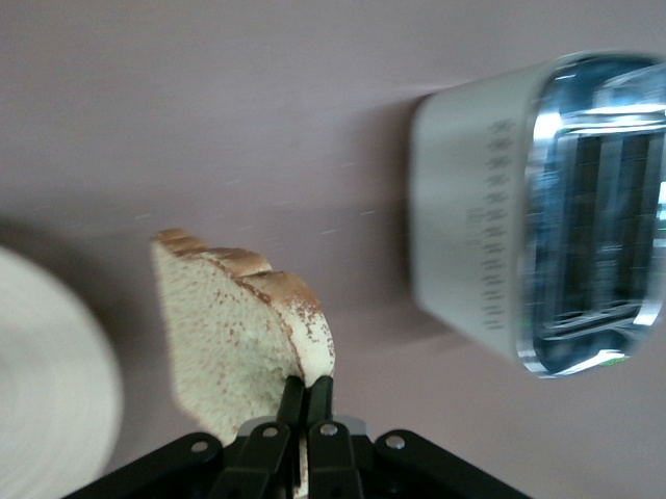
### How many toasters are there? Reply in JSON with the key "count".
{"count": 1}

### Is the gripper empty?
No, the gripper is holding a piece of bread.

### Please determine how far apart the point at (282, 462) and the point at (599, 307) are. Give it in centimetres. Leave out the unit.
32.1

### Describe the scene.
A black gripper holds a piece of white bread with a brown crust above a plain, pale surface. A pale toaster with a shiny metallic top is on the right, and part of a round white object shows at the left edge.

### In the actual world, the bread at (235, 327) is how far from the toaster at (552, 208) in centimetres? Leave out the unit.
23.7

### For this image, is the point at (124, 42) less than 20 cm away from the camera?
No

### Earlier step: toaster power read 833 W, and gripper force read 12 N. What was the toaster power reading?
833 W

